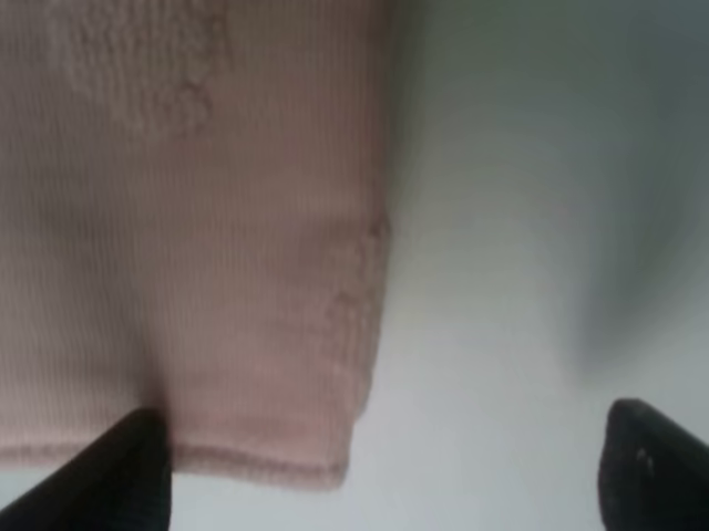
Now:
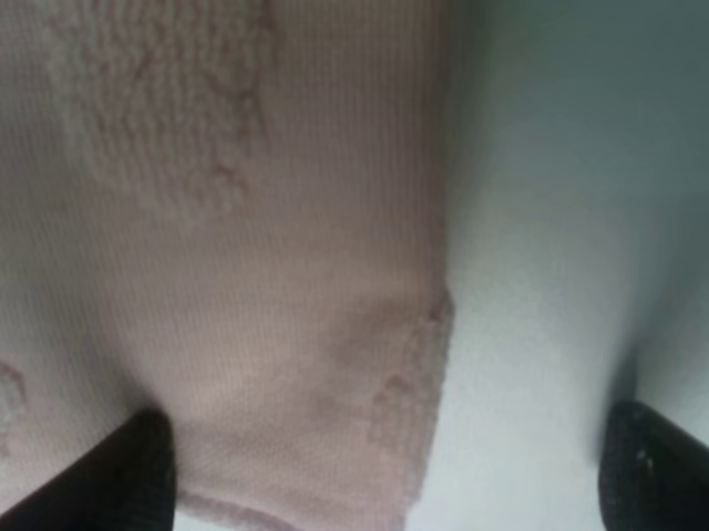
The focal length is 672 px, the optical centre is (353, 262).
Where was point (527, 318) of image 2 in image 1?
[460, 256]
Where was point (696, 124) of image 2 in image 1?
[605, 87]
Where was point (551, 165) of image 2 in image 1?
[483, 116]
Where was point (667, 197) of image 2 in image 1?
[580, 151]
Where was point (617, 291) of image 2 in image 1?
[537, 235]
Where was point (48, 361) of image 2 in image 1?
[26, 272]
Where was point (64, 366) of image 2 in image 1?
[41, 278]
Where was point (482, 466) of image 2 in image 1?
[416, 397]
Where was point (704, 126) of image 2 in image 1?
[612, 90]
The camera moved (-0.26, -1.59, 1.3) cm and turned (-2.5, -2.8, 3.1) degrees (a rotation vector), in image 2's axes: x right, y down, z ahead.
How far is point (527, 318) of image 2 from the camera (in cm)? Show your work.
In image 1: (460, 256)
Lens distortion: small
Without the rotation = (460, 256) rotated by (2.5, 2.8, -3.1) degrees = (493, 220)
Shift in y = 220 - 318 = -98 px
Pixels from centre = 220 - 262 = -42 px
Depth = (focal length * move down - pixels from centre * move ahead) / shift = (672 * (-1.59) - (-42) * 1.3) / (-98) = (-1068.48 - (-54.6)) / (-98) = -1013.88 / (-98) = 10.3 cm
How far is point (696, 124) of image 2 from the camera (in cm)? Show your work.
In image 1: (605, 87)
Lens distortion: small
Without the rotation = (605, 87) rotated by (2.5, 2.8, -3.1) degrees = (636, 37)
Shift in y = 37 - 124 = -87 px
Pixels from centre = 37 - 262 = -225 px
Depth = (focal length * move down - pixels from centre * move ahead) / shift = (672 * (-1.59) - (-225) * 1.3) / (-87) = (-1068.48 - (-292.5)) / (-87) = -775.98 / (-87) = 8.9 cm
